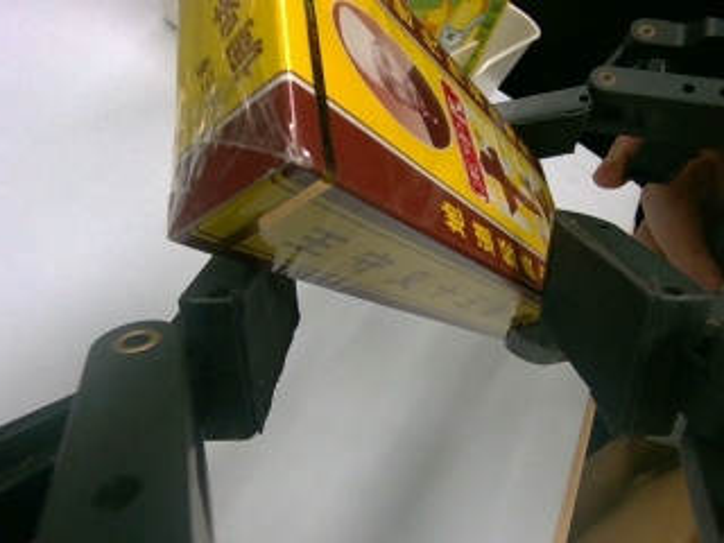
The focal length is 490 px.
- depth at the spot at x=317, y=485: 19.0 centimeters
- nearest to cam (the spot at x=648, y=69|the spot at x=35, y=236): the spot at x=648, y=69
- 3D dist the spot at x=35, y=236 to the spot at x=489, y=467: 22.2 centimeters
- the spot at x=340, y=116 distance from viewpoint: 6.5 centimeters
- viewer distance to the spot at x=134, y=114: 28.3 centimeters
